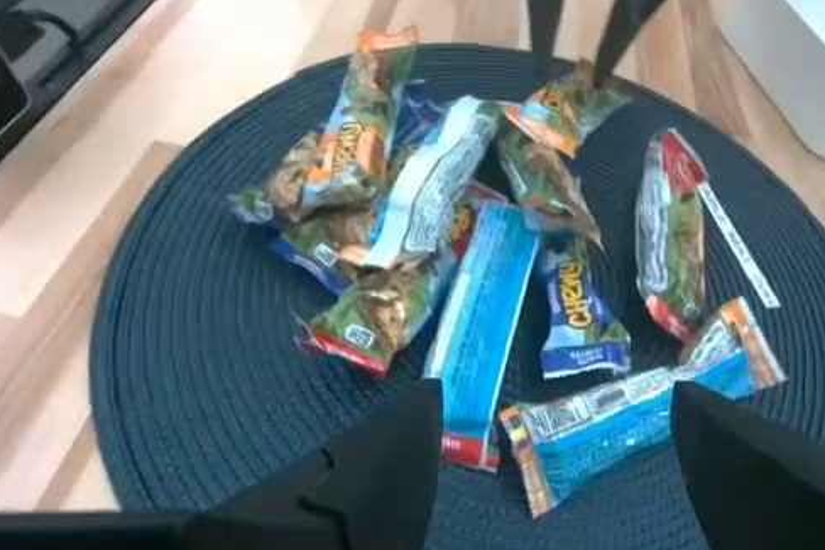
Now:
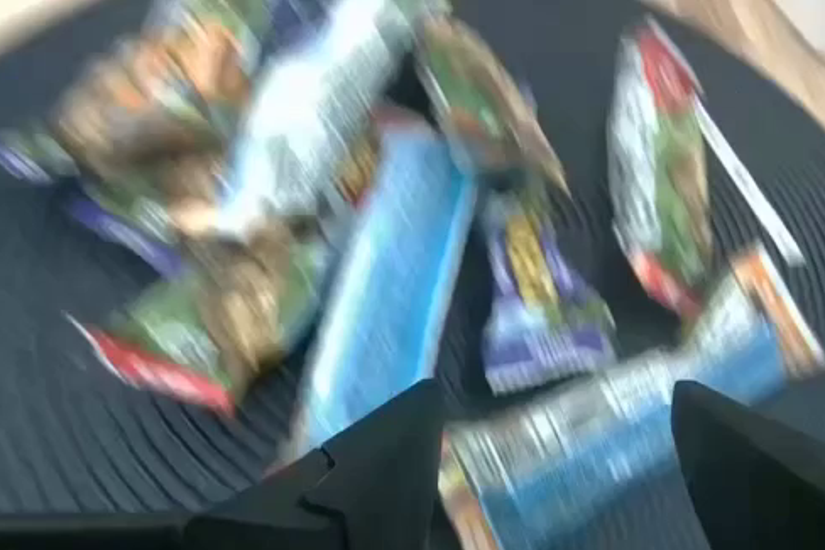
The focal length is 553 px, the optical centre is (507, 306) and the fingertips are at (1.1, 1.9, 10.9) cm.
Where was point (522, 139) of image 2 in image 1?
[574, 212]
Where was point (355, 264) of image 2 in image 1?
[457, 291]
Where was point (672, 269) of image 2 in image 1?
[675, 309]
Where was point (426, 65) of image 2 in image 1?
[508, 157]
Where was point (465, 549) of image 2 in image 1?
[524, 478]
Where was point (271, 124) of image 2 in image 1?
[404, 195]
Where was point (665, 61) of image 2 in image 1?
[682, 158]
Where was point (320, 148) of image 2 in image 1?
[435, 212]
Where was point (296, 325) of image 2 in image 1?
[419, 326]
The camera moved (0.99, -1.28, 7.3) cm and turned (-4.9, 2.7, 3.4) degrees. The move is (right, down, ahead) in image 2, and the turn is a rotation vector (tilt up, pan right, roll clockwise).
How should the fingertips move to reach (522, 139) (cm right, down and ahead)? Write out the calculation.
Same point in image 1: (574, 212)
Lens distortion: small
Without the rotation = (574, 212) rotated by (4.9, -2.7, -3.4) degrees = (542, 160)
Disparity in y = 160 − 139 = 21 px
Pixels from centre = 160 − 306 = -146 px
Depth = (focal length × move down − pixels from centre × move ahead) ÷ disparity = (553 × (-1.28) − (-146) × 7.3) ÷ 21 = (-707.84 − (-1065.8)) ÷ 21 = 357.96 ÷ 21 = 17.0 cm
Right of the camera = (x − centre x) × depth ÷ focal length = (522 − 507) × 17.0 ÷ 553 = 0.5 cm
Down from the camera = (y − centre y) × depth ÷ focal length = (139 − 306) × 17.0 ÷ 553 = -5.1 cm
From the fingertips = (right, down, depth) − fingertips = (0.5, -5.1, 17.0) − (1.1, 1.9, 10.9) = (-0.6, -7.0, 6.1) cm
Is that point where the fingertips would close? no
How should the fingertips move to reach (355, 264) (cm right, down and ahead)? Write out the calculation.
Same point in image 1: (457, 291)
Lens distortion: small
Without the rotation = (457, 291) rotated by (4.9, -2.7, -3.4) degrees = (428, 247)
Disparity in x = 428 − 355 = 73 px
Pixels from centre = 428 − 507 = -79 px
Depth = (focal length × move right − pixels from centre × move ahead) ÷ disparity = (553 × 0.99 − (-79) × 7.3) ÷ 73 = (547.47 − (-576.7)) ÷ 73 = 1124.17 ÷ 73 = 15.4 cm
Right of the camera = (x − centre x) × depth ÷ focal length = (355 − 507) × 15.4 ÷ 553 = -4.2 cm
Down from the camera = (y − centre y) × depth ÷ focal length = (264 − 306) × 15.4 ÷ 553 = -1.2 cm
From the fingertips = (right, down, depth) − fingertips = (-4.2, -1.2, 15.4) − (1.1, 1.9, 10.9) = (-5.3, -3.1, 4.5) cm
Is that point where the fingertips would close? no
